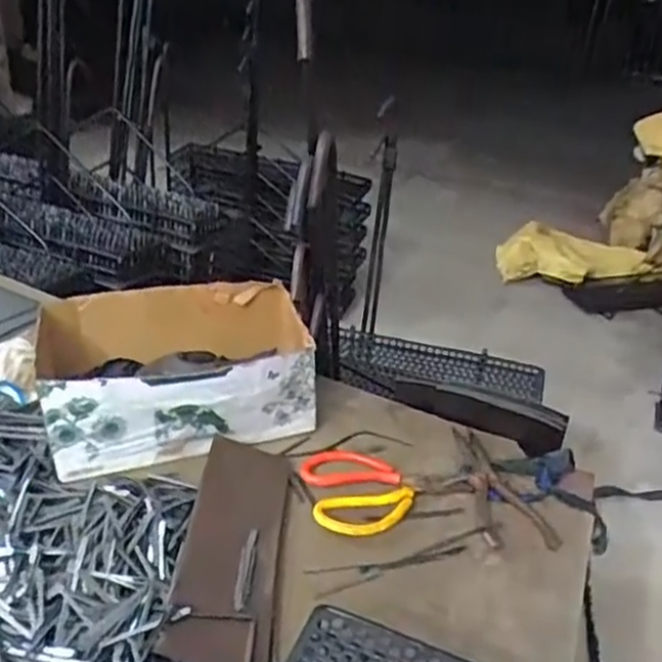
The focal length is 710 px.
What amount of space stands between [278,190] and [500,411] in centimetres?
169.5

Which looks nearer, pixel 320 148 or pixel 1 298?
pixel 320 148

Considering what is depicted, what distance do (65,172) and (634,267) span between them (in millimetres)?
1784

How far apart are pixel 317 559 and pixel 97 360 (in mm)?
391

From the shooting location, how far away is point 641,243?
7.645 feet

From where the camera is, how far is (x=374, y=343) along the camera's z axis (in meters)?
1.148

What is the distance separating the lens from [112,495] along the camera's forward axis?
0.680 meters

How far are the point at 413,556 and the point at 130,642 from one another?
257mm

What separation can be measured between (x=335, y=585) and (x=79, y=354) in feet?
1.394

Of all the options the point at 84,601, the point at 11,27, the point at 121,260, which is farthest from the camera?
the point at 11,27

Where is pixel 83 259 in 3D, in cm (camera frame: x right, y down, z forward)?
(-45.4, -13.1, 131.3)

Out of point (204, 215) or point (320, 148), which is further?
point (204, 215)

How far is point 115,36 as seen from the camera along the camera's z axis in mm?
1722

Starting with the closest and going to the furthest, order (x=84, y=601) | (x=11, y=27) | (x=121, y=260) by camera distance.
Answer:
(x=84, y=601)
(x=121, y=260)
(x=11, y=27)

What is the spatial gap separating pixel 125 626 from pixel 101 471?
225mm

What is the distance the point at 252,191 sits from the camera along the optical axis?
239.3 cm

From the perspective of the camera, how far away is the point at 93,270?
4.265ft

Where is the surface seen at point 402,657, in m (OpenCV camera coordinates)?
(0.048, 0.220, 0.471)

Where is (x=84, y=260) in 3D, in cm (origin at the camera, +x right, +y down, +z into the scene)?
(-45.2, -12.9, 131.4)

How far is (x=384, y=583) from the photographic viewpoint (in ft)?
2.007

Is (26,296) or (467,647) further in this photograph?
(26,296)

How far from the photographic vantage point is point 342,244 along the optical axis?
2198mm

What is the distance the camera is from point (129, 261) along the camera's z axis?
1302 mm
